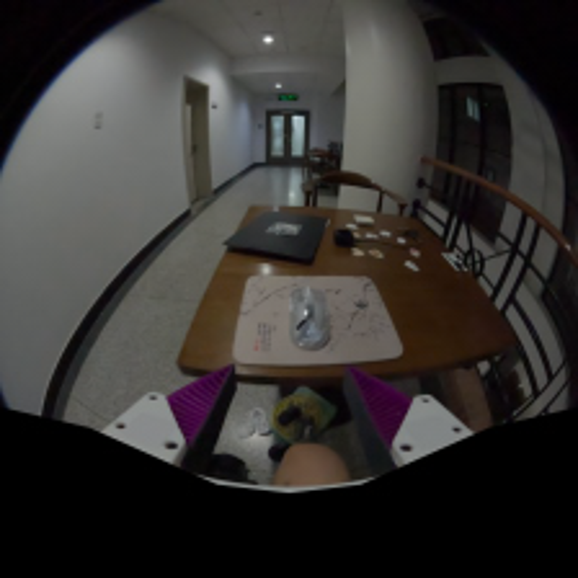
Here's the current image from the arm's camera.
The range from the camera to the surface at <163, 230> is 2.24 m.
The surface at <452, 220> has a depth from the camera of 1.11 m.
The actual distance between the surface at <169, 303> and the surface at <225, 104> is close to 4.20 m.
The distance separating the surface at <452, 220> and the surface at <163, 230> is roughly 2.73 m.
